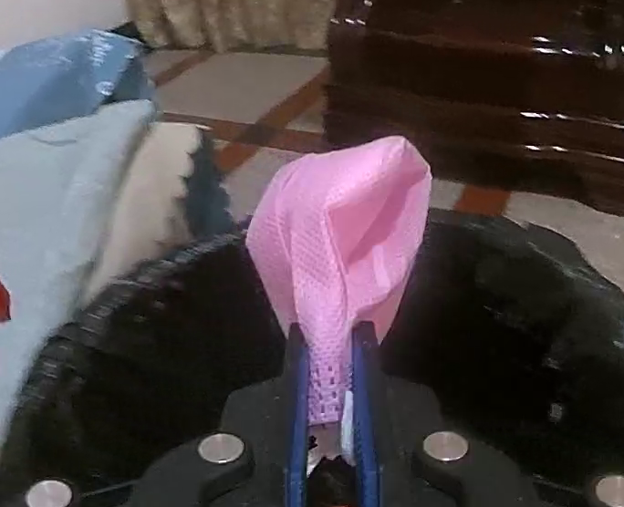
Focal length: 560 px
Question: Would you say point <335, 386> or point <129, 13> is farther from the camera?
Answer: Point <129, 13>

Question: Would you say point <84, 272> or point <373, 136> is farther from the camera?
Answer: Point <373, 136>

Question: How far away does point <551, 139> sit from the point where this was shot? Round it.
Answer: Around 1.1m

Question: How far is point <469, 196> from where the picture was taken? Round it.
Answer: Around 1.3m

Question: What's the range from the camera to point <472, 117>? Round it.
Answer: Around 1.2m

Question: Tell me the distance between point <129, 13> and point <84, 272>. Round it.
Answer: Around 2.6m

